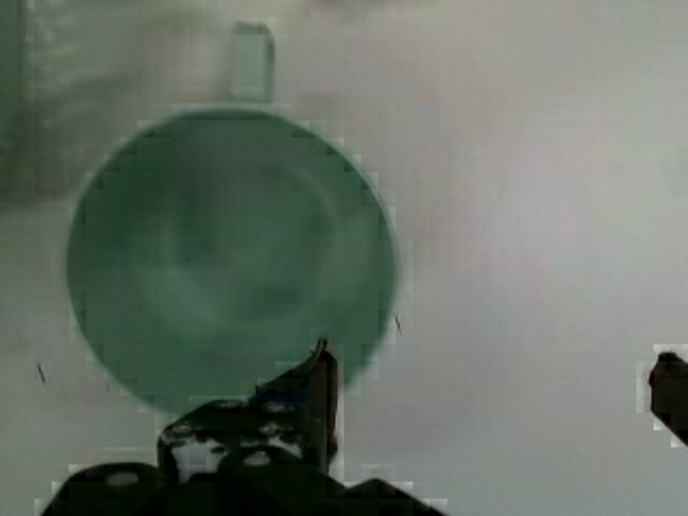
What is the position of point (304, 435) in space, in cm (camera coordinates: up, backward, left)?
(-2.9, -11.1, 0.7)

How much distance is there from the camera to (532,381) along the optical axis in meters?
0.303

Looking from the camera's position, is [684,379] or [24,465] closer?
[684,379]

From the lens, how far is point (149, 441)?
0.317 metres

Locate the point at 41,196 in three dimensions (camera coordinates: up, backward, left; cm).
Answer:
(3.0, -33.4, 15.0)

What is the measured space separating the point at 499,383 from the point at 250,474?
225mm

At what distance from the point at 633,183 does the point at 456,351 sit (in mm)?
116

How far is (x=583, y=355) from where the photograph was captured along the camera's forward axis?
0.304 meters

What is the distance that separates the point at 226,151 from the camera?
0.990ft

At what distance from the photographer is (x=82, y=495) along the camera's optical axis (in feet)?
0.303

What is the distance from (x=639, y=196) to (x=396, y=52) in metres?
0.136

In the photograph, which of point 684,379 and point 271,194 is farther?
point 271,194

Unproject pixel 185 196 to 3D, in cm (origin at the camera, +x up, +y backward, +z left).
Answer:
(2.8, -30.8, 7.3)

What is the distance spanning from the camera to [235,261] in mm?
314

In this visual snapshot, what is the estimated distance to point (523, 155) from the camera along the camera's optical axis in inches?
12.54

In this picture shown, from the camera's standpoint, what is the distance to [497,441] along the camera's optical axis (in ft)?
0.981

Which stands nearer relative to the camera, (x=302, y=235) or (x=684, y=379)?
(x=684, y=379)

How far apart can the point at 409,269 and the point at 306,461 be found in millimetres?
215

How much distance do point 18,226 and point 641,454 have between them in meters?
0.313

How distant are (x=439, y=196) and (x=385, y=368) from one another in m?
0.086

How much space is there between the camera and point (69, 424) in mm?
321
